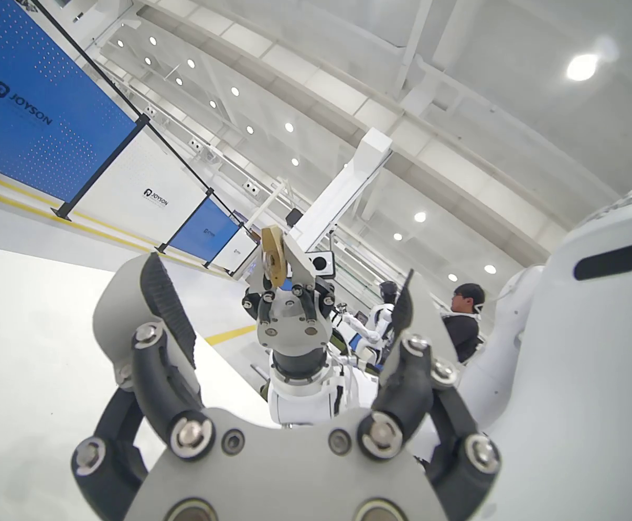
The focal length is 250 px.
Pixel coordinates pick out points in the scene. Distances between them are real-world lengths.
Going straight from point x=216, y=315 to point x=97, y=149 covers 1.99 meters.
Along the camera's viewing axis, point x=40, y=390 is 0.24 meters out.
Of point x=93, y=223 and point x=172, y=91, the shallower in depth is point x=93, y=223.
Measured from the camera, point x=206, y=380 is 0.51 meters away.
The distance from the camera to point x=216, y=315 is 2.90 meters.
